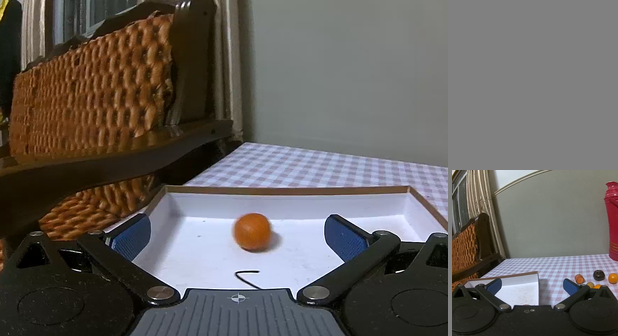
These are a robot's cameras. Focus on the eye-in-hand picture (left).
- width of the blurred orange fruit located at (252, 232) in scene (cm): 4.0
- the blurred orange fruit located at (252, 232) / the white box located at (416, 209) distance (cm): 21.3
